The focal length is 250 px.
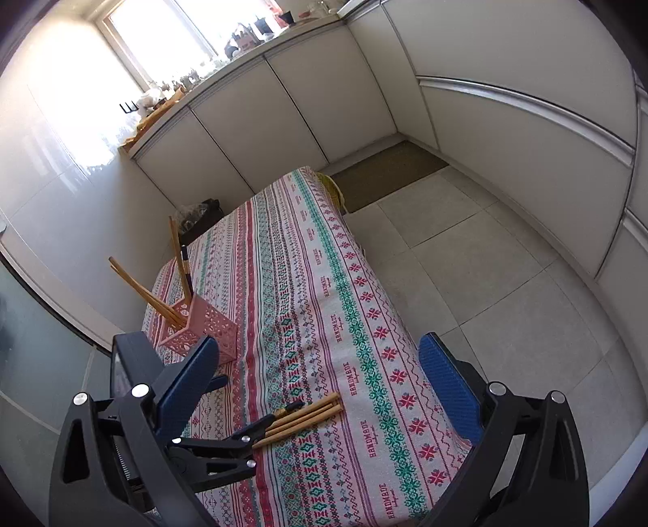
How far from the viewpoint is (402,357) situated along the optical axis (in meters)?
0.238

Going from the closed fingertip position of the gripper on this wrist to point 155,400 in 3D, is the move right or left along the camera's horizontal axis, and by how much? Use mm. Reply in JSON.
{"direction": "left", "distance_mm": 56}

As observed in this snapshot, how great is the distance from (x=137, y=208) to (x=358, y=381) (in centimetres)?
111.6

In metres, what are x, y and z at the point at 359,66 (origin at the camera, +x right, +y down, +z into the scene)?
(0.182, -0.910, 0.842)

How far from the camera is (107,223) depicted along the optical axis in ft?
2.226

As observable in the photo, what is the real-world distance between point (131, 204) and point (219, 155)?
0.471 meters

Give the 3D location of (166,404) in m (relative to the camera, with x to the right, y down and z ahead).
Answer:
(-0.050, 0.045, 0.061)

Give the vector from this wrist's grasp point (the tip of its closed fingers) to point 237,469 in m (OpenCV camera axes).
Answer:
(-0.067, 0.126, 0.016)

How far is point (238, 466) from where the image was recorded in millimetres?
147

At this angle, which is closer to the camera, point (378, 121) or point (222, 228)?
point (222, 228)

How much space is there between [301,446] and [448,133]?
91.5 centimetres

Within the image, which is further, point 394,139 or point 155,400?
point 394,139

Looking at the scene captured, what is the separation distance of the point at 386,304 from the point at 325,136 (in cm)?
101.9

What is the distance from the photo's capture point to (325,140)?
1085mm

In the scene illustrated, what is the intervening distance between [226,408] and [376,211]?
0.819 meters

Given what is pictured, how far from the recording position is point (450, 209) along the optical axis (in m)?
0.737

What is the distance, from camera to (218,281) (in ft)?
1.680

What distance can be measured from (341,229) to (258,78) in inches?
35.40

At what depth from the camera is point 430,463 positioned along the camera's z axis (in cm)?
15.1

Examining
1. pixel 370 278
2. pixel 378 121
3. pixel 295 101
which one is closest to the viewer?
pixel 370 278

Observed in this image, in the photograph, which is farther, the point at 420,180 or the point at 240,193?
the point at 240,193

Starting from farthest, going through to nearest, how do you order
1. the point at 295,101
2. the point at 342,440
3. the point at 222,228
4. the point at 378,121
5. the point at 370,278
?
the point at 378,121
the point at 295,101
the point at 222,228
the point at 370,278
the point at 342,440

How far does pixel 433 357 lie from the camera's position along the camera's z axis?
3.66 inches

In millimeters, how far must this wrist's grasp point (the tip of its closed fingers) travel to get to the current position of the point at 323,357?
167

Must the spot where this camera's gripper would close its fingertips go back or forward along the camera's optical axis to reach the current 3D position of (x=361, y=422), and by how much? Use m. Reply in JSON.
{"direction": "forward", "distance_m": 0.082}

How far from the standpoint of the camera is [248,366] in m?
0.328

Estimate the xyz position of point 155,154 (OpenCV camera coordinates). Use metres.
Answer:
(-0.798, -0.554, 0.927)
